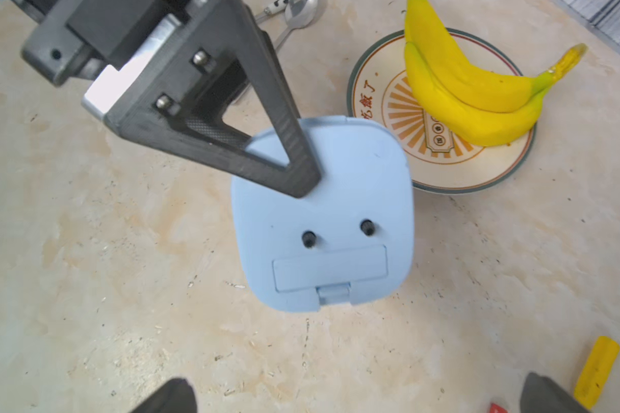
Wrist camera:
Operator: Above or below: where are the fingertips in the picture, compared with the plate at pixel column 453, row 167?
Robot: below
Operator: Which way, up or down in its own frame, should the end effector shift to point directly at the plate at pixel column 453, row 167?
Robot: down
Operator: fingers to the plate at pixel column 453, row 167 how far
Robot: 0.272 metres
